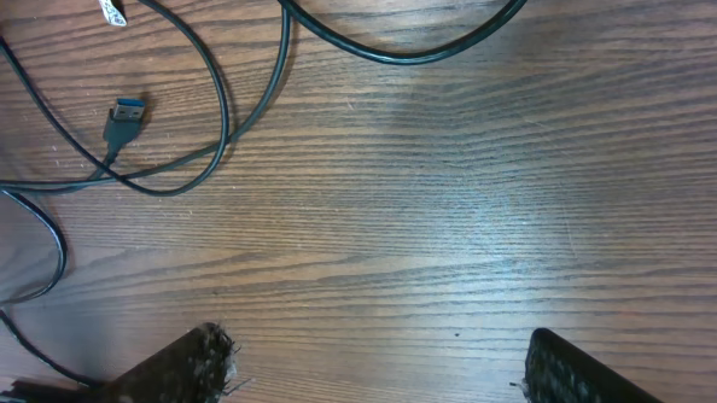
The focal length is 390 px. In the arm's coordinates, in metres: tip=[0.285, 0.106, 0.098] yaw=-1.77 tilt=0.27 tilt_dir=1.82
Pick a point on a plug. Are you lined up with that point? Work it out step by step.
Plug: pixel (124, 116)
Going straight down, the gripper lands at: (439, 165)
Gap right in the picture: about -0.172 m
Gap up in the picture: about 0.009 m
Picture right, in the arm's axes = (cos(yaw), sin(yaw)) = (cos(-1.77), sin(-1.77)) = (-0.198, -0.980)
Picture up, in the arm's axes = (-sin(yaw), cos(yaw)) = (0.980, -0.198)
Move = gap right * picture right + gap up * picture up = -0.172 * (-0.198, -0.980) + 0.009 * (0.980, -0.198) = (0.043, 0.167) m
Goal = tip + move = (0.285, 0.106) + (0.043, 0.167) = (0.328, 0.273) m
Distance to move = sqrt(0.043^2 + 0.167^2) = 0.172 m
Lined up (within 0.02 m)? 0.172 >= 0.02, so no
